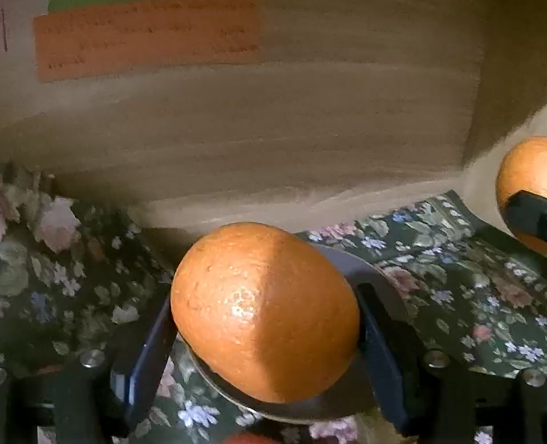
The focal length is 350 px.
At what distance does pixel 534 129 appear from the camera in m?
0.328

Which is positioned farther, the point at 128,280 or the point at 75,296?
the point at 128,280

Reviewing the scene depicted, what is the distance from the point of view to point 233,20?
27.1 cm

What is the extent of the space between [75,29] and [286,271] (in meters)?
0.278

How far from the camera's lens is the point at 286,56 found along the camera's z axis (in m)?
0.307

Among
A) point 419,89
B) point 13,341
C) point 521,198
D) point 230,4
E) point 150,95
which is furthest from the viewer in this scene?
point 419,89

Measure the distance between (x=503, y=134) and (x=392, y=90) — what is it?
0.171m

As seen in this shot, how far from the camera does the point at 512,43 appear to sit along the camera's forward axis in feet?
1.052

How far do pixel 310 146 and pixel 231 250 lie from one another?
0.297 metres

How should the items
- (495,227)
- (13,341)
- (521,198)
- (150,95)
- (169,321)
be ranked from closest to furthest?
1. (169,321)
2. (521,198)
3. (13,341)
4. (150,95)
5. (495,227)

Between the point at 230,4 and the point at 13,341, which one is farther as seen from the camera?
the point at 230,4

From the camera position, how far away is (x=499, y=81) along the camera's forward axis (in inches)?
14.17

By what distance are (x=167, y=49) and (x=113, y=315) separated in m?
0.246

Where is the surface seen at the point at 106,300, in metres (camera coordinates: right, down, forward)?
(-0.146, 0.071, 0.279)

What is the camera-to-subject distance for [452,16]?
32.8 centimetres

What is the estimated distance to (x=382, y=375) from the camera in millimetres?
77

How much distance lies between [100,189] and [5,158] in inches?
4.19

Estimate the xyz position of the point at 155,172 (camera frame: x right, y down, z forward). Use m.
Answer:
(-0.117, -0.048, 0.329)

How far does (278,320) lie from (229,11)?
0.916ft

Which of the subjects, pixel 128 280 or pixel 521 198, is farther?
pixel 128 280

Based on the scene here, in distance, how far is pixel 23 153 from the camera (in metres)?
0.267

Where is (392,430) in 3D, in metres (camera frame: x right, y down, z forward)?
(0.077, 0.136, 0.188)

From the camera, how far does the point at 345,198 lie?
0.429 metres
